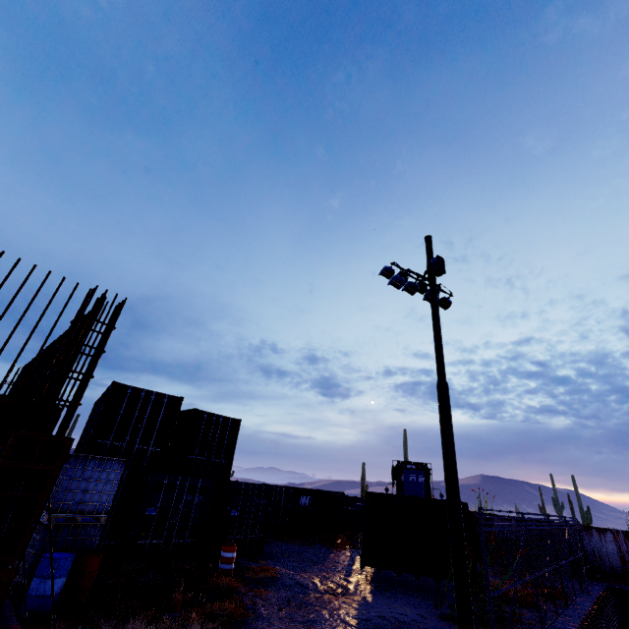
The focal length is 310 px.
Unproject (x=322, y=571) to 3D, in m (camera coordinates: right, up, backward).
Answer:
(0.48, -14.72, -18.02)

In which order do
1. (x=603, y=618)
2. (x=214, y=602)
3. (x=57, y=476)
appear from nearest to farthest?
(x=57, y=476) < (x=214, y=602) < (x=603, y=618)

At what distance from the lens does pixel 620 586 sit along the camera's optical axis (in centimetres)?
1530

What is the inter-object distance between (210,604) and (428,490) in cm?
1156

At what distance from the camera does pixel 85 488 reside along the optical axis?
24.7 feet

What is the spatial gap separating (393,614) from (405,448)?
2926 centimetres

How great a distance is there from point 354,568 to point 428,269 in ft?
39.1

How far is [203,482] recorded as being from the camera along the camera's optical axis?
11445 millimetres

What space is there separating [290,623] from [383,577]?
248 inches

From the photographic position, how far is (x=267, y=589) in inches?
367

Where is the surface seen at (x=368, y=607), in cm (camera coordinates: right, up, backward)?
(144, -789, -845)

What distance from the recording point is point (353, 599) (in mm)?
13211

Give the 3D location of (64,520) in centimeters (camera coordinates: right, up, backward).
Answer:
(-596, -490, -749)

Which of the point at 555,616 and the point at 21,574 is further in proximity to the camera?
the point at 555,616

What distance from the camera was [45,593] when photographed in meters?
5.90

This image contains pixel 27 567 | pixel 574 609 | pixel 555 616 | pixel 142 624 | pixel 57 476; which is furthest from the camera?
pixel 574 609

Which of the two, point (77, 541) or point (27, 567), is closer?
point (27, 567)

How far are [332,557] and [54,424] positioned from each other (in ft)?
45.9

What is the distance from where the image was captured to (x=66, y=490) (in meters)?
7.25

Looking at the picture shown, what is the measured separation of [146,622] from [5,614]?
2.45 m

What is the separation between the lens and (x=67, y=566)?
623cm

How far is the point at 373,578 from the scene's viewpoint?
11438mm
